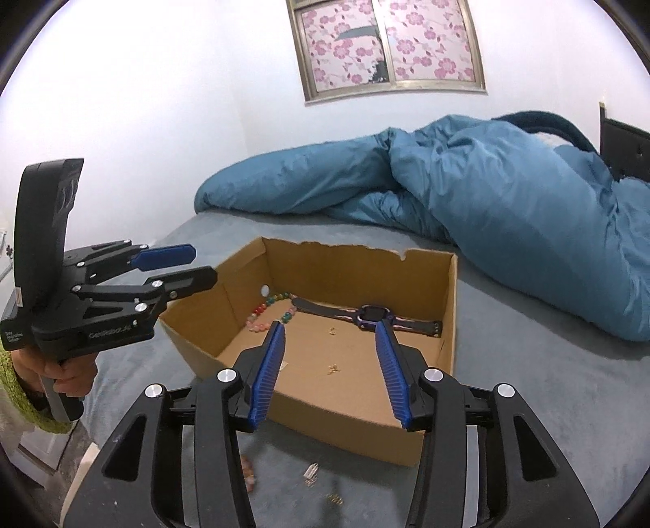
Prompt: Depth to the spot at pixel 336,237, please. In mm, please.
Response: About 607 mm

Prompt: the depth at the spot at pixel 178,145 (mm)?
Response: About 1405 mm

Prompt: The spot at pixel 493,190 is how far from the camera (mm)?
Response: About 286 mm

